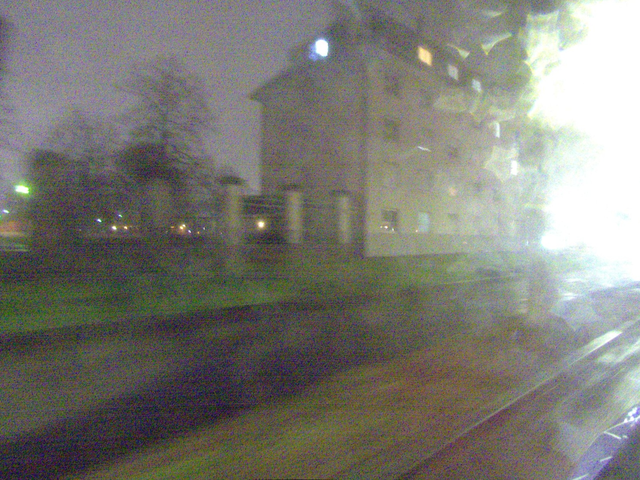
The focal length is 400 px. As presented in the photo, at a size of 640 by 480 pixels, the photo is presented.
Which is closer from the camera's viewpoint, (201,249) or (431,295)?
(431,295)

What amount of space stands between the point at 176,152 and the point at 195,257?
1976 centimetres

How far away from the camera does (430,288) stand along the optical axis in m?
10.5

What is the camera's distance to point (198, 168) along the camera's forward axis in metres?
35.7

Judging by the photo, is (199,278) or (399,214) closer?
(199,278)

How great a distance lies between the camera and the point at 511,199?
36.2 m

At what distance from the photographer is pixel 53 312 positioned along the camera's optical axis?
239 inches

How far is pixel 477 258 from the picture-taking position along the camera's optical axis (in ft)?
76.5

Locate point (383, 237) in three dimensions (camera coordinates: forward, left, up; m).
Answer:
(23.74, -3.71, 0.17)

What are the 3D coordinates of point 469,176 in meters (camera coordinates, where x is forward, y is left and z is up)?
(30.98, -11.38, 4.66)

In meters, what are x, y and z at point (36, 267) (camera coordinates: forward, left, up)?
(11.80, 8.76, -0.83)

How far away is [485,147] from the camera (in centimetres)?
3265

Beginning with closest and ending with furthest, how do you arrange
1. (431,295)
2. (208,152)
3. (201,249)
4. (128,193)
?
1. (431,295)
2. (128,193)
3. (201,249)
4. (208,152)

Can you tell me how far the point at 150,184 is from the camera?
569 inches

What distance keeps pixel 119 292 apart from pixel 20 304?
1918mm

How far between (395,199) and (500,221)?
15.1 meters

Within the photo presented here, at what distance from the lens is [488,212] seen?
1306 inches

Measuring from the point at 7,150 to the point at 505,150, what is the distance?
3826 centimetres

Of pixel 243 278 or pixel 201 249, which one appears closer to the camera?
pixel 243 278

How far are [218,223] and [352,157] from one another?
31.8 ft

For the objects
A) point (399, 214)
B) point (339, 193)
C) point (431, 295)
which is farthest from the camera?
point (399, 214)

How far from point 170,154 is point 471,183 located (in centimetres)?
2523

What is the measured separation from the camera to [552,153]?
22.9 ft
